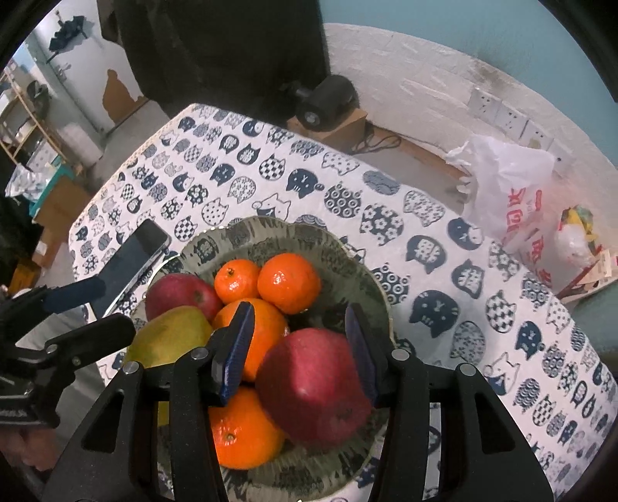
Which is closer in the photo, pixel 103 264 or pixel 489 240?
pixel 489 240

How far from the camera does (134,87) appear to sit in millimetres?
1491

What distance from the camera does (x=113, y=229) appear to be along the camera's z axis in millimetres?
321

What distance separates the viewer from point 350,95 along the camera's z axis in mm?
682

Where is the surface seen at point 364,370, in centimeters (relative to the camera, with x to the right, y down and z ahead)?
(2.5, 4.5, 7.8)

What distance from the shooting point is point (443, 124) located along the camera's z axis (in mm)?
551

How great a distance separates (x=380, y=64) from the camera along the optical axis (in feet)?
1.764

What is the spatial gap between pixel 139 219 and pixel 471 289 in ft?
1.441

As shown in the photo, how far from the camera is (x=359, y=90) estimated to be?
2.242 feet

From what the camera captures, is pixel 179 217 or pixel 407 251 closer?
pixel 407 251

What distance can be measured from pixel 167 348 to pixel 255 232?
0.155m

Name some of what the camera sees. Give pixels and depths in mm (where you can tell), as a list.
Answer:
- black phone (131, 259): 274 mm
- small mandarin (236, 280): 192 mm
- white plastic bag (510, 193)
- grey-green patterned bowl (270, 224): 234 mm
- box (344, 132): 713 mm

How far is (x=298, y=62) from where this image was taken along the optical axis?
0.585 meters

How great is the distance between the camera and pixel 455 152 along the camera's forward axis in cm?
45.4

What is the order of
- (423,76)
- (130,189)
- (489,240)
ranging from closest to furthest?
(489,240), (130,189), (423,76)

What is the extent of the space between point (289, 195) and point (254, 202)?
44 mm

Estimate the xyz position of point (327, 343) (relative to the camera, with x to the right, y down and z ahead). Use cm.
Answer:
(1.6, 5.1, 12.3)

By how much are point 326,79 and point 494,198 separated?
64.6 cm
